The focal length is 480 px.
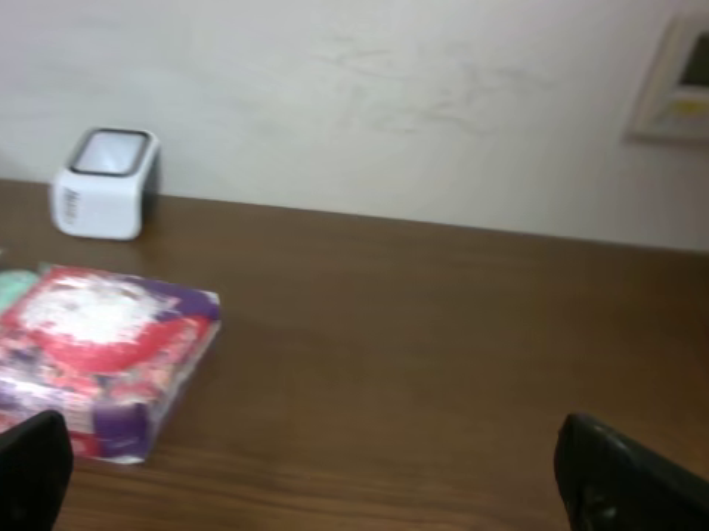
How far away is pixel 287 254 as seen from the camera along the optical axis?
0.520 m

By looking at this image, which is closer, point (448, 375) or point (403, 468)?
point (403, 468)

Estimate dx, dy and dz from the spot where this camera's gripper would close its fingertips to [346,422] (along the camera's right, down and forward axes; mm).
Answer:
(4, 72, 231)

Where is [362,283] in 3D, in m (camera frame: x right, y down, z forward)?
(0.007, 0.019, 0.488)

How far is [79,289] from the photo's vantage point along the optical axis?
0.984 ft

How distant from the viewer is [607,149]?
597mm

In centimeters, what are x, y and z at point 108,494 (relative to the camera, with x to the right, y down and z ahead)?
(-13.5, 12.7, 25.1)

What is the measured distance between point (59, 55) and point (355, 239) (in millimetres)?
413

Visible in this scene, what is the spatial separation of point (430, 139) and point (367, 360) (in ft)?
1.042

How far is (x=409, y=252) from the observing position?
563 mm

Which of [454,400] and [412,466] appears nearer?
[412,466]

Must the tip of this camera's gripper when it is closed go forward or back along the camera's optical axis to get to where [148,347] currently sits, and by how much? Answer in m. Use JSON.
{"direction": "forward", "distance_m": 0.182}

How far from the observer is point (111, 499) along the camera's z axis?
24.9cm

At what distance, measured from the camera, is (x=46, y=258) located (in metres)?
0.444

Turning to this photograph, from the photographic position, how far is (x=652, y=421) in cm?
37.5

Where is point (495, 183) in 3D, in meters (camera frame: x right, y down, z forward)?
(0.175, -0.103, 0.619)

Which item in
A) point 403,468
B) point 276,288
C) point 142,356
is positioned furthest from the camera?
point 276,288

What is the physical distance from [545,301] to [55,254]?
499 mm

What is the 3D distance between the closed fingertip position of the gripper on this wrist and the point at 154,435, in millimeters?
222

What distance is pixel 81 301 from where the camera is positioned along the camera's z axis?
0.949ft

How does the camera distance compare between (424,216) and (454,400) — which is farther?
(424,216)

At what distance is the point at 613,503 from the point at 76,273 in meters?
0.342

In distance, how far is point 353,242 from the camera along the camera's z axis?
56.7 centimetres

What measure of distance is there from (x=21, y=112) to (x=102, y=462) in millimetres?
505

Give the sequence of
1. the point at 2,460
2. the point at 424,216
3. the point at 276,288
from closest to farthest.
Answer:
the point at 2,460 < the point at 276,288 < the point at 424,216

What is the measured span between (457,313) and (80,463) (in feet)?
1.087

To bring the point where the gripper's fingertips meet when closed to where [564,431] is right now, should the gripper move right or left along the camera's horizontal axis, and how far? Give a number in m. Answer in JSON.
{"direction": "right", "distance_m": 0.050}
